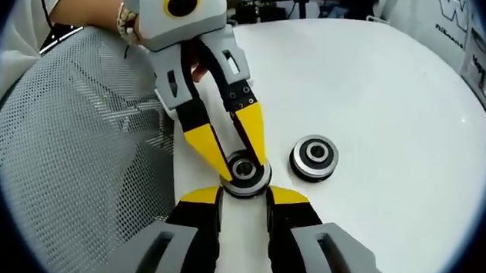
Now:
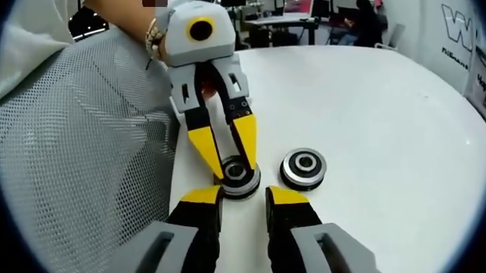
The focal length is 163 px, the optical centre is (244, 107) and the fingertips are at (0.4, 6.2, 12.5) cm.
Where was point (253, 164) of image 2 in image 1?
[262, 160]
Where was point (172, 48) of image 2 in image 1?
[149, 31]
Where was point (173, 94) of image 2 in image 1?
[158, 86]
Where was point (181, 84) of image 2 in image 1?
[167, 72]
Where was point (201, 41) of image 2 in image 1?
[185, 16]
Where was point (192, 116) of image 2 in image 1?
[186, 111]
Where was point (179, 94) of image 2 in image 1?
[165, 86]
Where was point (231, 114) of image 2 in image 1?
[231, 105]
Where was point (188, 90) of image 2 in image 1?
[176, 78]
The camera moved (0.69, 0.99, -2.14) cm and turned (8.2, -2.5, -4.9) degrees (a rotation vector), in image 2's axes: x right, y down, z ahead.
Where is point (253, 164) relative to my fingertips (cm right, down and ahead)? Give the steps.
Match in image 1: (262, 160)
Lens distortion: small
Corrected for the turn = (262, 160) rotated by (-8.2, 2.5, 4.9) degrees = (265, 189)
Parallax in y = 189 - 164 = 25 px
Pixels from centre = 189 - 107 = 82 px
Depth = (focal length × move down - pixels from centre × move ahead) / parallax = (163 × 0.99 - 82 × (-2.14)) / 25 = (161.37 - (-175.48)) / 25 = 336.85 / 25 = 13.5 cm
Right of the camera ≈ 0.8 cm
Down from the camera ≈ 5.0 cm
Offset = (right, down, depth) - fingertips = (0.8, 5.0, 13.5) - (0.4, 6.2, 12.5) = (0.4, -1.2, 1.0) cm
Is that point where the fingertips would close? maybe
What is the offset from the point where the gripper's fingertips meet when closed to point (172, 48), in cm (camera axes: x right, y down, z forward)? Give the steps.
Match in image 1: (149, 31)
Lens distortion: too large to triangulate
Depth by eye ≈ 13.2 cm
Right of the camera ≈ -6.6 cm
Down from the camera ≈ -5.4 cm
Offset = (right, down, depth) - fingertips = (-6.6, -5.4, 13.2) - (0.4, 6.2, 12.5) = (-7.0, -11.6, 0.7) cm
Is that point where the fingertips would close? no
